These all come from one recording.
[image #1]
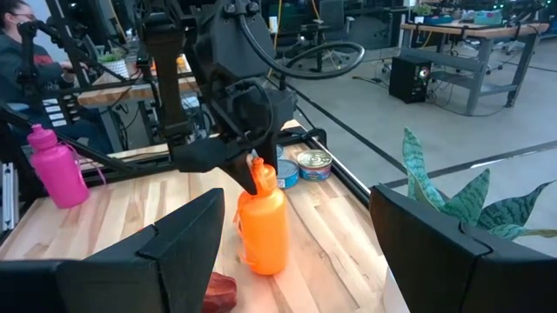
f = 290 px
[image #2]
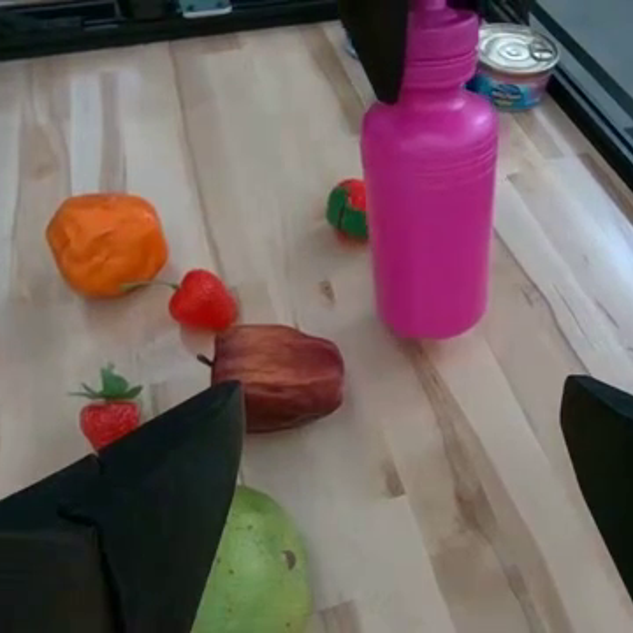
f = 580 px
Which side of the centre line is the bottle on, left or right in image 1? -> Left.
